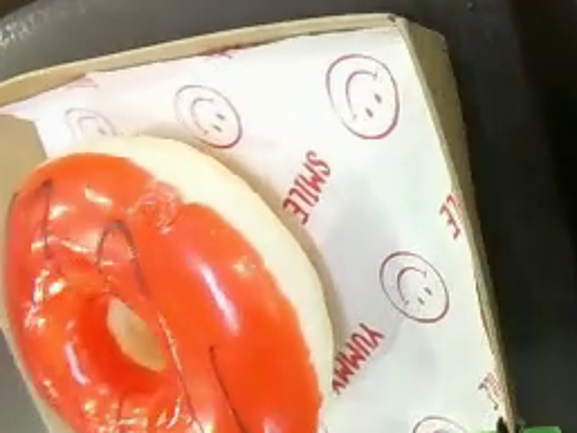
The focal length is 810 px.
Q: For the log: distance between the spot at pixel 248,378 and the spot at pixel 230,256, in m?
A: about 0.030 metres
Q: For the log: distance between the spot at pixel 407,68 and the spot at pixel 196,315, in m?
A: about 0.073 metres
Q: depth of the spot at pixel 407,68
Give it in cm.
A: about 16.1 centimetres
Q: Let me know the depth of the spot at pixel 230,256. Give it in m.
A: about 0.181 metres
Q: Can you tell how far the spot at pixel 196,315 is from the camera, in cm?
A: about 18.6 centimetres
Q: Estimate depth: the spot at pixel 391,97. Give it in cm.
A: about 16.6 centimetres
